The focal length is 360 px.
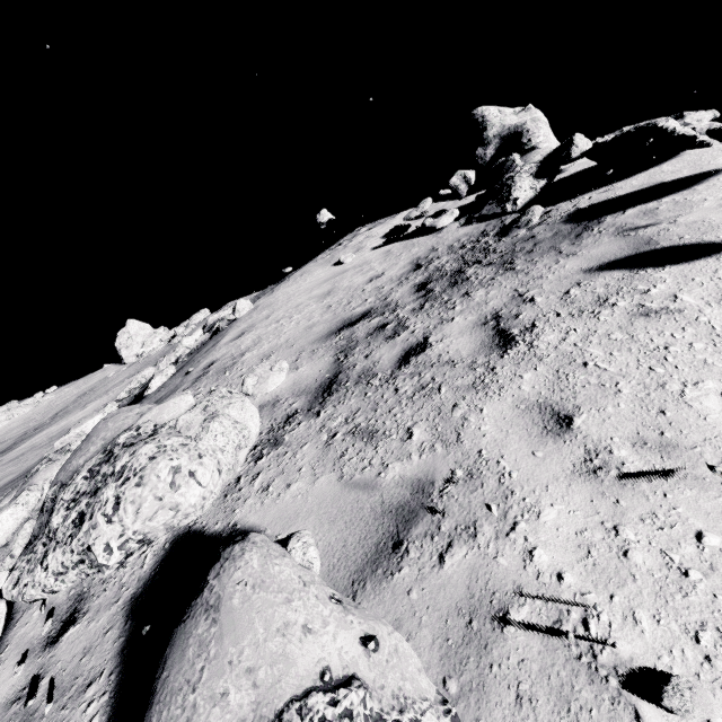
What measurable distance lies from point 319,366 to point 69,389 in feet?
111

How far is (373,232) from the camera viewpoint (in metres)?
13.2

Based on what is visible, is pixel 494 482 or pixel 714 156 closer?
pixel 494 482

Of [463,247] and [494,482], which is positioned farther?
[463,247]

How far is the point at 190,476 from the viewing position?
8.34ft

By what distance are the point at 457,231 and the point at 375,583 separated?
26.9 ft

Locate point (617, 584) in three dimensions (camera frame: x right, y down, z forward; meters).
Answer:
(1.10, 0.96, 1.55)

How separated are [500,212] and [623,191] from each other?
2314 mm

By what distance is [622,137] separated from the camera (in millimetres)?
6527

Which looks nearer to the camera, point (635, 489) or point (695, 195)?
point (635, 489)

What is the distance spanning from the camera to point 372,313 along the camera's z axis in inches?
241

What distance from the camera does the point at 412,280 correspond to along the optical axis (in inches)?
272

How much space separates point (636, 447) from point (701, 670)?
111 cm

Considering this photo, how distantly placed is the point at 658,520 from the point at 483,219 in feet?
26.1

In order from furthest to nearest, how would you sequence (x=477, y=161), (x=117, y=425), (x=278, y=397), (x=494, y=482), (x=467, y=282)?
(x=477, y=161)
(x=467, y=282)
(x=278, y=397)
(x=117, y=425)
(x=494, y=482)

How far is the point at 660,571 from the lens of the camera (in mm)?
1552

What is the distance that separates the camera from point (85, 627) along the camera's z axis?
2811 millimetres

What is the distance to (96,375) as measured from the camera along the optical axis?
1212 inches

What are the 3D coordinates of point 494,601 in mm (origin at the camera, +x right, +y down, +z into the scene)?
(624, 1124, 1685)

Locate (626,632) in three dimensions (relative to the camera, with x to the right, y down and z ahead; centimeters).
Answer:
(104, 106, 141)

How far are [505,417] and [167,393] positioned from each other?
6128mm

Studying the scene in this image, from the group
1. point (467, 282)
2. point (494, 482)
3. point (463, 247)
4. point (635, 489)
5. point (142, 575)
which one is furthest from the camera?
point (463, 247)

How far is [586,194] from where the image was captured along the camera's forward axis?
695 centimetres
